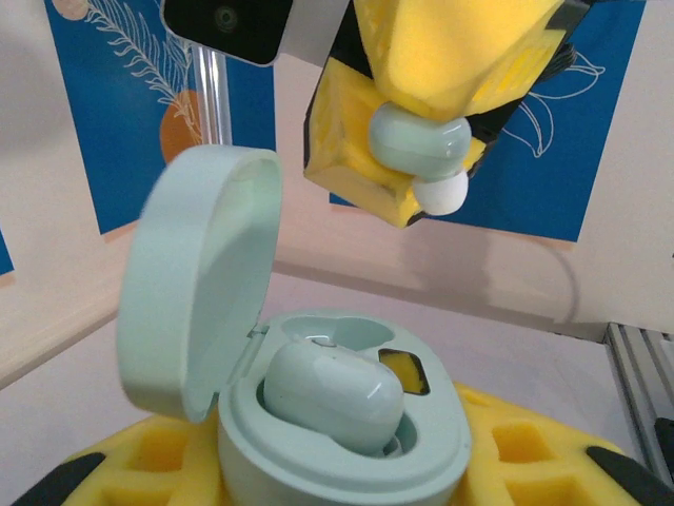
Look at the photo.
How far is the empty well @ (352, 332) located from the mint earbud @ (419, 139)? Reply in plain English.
Going straight from the empty well @ (352, 332) to the mint earbud @ (419, 139) covers 4.5 centimetres.
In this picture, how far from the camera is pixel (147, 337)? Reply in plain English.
The distance between the lens and pixel (147, 337) is 5.3 centimetres.
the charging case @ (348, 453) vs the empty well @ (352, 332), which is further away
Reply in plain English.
Between the charging case @ (348, 453) and the empty well @ (352, 332), the object deeper in the scene is the empty well.
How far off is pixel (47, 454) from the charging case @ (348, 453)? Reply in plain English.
Between the charging case @ (348, 453) and pixel (47, 454), the distance is 50.5 centimetres.
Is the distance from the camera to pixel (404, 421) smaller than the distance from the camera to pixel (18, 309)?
yes
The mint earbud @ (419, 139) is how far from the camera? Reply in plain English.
From the lens, the mint earbud @ (419, 139) is about 7.9 centimetres away.
